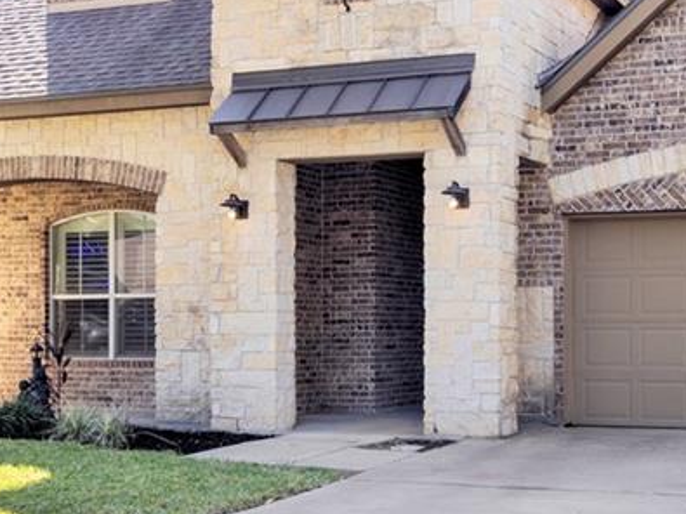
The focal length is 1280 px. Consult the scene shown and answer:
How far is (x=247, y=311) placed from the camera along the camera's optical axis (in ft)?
47.2

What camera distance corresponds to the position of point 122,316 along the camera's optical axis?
17.0 meters

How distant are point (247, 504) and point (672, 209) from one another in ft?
20.2

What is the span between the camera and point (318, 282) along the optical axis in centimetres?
1638

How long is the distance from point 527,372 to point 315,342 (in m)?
3.32

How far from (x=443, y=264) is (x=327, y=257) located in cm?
332

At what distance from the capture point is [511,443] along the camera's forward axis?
41.4 ft

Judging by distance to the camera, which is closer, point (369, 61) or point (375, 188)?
point (369, 61)

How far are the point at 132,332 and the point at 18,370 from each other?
5.99ft

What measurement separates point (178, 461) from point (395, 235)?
19.8 feet

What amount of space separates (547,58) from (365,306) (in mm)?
4088

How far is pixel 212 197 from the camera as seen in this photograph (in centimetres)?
1497

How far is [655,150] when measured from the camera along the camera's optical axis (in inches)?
532

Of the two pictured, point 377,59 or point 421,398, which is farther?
point 421,398

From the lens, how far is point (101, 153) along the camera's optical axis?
1575 centimetres

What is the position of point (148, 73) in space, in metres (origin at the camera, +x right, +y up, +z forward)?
(-2.34, 2.23, 15.55)

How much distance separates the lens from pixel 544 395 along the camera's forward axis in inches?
550

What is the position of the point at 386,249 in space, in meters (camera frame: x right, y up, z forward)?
(0.57, 0.11, 16.67)

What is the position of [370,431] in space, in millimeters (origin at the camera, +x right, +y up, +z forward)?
(315, -1884, 14044)

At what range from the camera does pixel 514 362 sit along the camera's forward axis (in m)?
13.7

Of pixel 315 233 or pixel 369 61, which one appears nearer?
pixel 369 61
